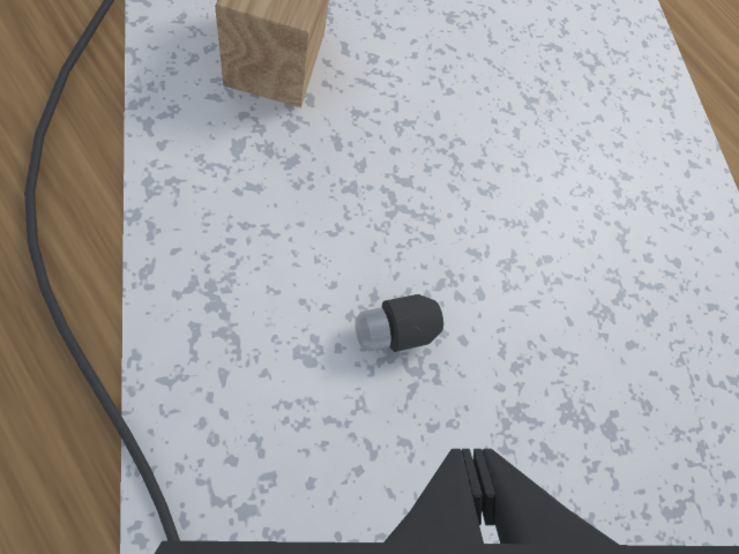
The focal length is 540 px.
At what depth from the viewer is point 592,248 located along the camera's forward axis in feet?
0.929

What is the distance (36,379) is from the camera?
0.703 ft

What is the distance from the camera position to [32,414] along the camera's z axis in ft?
0.688

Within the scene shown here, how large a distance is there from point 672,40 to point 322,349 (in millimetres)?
314

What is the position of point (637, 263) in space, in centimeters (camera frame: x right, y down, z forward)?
(14.4, -0.7, 28.5)

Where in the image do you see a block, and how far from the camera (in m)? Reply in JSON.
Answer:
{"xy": [270, 45], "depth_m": 0.245}

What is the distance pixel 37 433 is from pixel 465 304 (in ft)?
0.616

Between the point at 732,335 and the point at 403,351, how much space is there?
17.9 centimetres

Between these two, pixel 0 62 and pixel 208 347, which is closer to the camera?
pixel 208 347

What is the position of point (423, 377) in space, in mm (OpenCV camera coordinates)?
(24, 46, 241)

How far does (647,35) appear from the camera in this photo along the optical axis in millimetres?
351

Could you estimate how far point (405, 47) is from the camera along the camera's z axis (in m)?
0.309

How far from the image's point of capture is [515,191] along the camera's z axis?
28.7 cm

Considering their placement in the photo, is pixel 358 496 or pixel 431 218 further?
pixel 431 218

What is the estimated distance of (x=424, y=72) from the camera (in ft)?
1.002

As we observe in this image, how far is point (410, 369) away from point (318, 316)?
48 mm

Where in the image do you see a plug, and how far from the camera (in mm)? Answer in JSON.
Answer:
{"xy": [400, 323], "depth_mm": 224}

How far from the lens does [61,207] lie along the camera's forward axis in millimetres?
241
